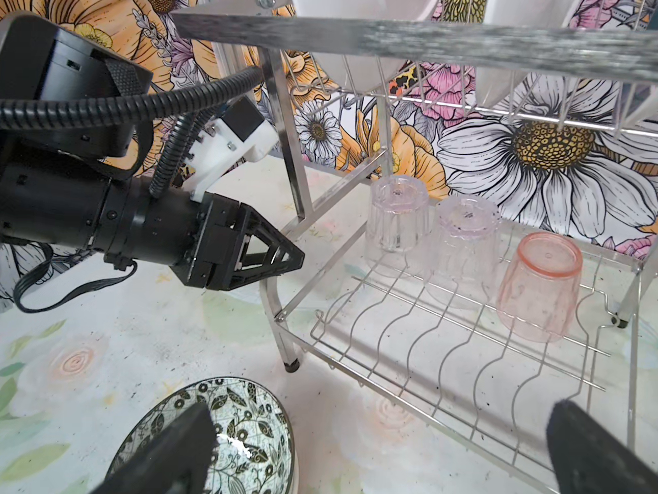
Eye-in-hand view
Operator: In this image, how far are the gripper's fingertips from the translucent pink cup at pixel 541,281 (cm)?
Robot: 25.5 centimeters.
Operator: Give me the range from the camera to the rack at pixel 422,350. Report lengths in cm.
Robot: 39.5 centimeters.
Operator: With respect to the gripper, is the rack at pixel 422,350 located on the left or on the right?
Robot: Right.
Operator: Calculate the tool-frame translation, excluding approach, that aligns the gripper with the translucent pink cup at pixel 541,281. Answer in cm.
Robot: 14.6 centimeters to the right, 9.2 centimeters down.
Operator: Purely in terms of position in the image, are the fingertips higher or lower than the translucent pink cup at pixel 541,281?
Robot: Lower.
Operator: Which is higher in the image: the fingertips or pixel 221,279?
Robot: Pixel 221,279.
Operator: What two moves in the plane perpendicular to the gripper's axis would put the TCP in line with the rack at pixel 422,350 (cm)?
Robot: 5.2 centimeters to the right, 21.1 centimeters down.
